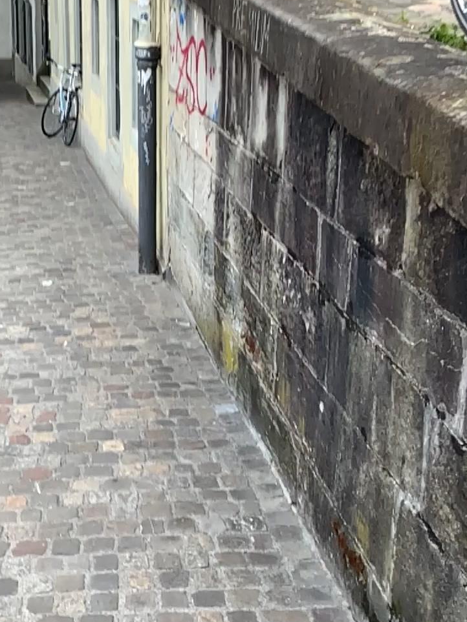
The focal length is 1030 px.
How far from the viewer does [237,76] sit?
3.97m

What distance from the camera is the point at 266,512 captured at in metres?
3.32

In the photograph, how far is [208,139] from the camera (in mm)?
4513

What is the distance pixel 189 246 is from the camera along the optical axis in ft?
16.3

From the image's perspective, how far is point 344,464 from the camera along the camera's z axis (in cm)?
282

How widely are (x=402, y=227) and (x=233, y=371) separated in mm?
2114

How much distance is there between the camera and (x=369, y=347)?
2590 millimetres

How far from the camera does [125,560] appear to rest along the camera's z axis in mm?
3005

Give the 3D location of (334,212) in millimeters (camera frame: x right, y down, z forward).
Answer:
(273, -269, 2814)

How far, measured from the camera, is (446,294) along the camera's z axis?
2.08 meters

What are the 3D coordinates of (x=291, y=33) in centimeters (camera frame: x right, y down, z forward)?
(16, -79, 292)

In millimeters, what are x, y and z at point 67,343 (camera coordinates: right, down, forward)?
(-770, 149, 4757)

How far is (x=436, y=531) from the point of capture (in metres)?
2.20
